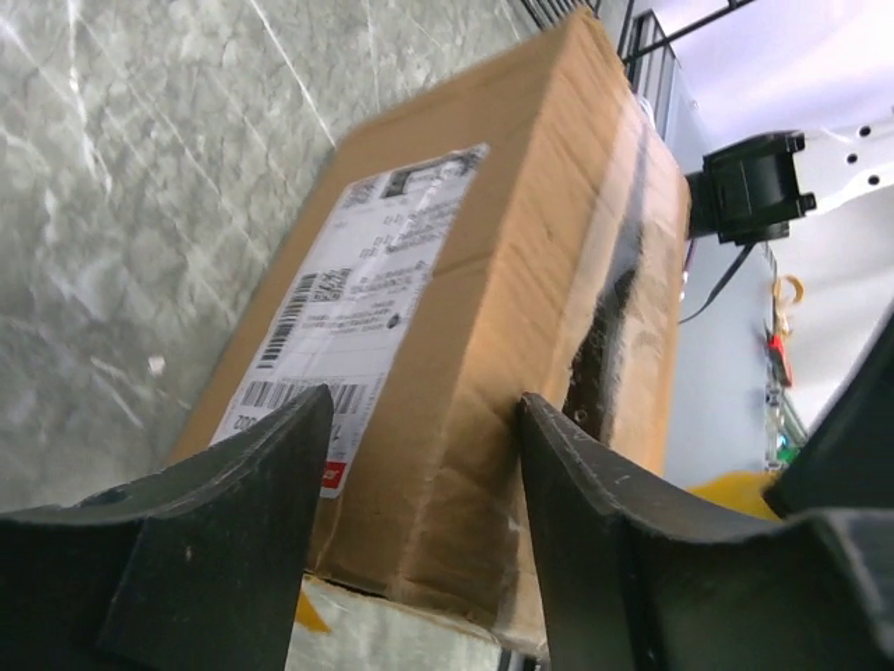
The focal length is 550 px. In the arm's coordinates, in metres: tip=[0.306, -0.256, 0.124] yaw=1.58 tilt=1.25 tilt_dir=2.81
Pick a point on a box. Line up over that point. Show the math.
Box: pixel (513, 199)
Going straight down, the gripper lands at: (423, 403)
Offset right in the image: about 0.015 m
Offset up in the image: about 0.059 m
Image right, in the arm's axes = (cos(yaw), sin(yaw)) = (cos(1.58), sin(1.58)) = (-0.009, 1.000)
Image up, in the arm's axes = (-sin(yaw), cos(yaw)) = (-1.000, -0.009)
Move = offset right * image right + offset up * image up = 0.015 * (-0.009, 1.000) + 0.059 * (-1.000, -0.009) = (-0.059, 0.014) m
Goal = tip + move = (0.306, -0.256) + (-0.059, 0.014) = (0.247, -0.242) m
Distance to move = sqrt((-0.059)^2 + 0.014^2) = 0.061 m
Already lined up (within 0.02 m)? 0.061 >= 0.02, so no
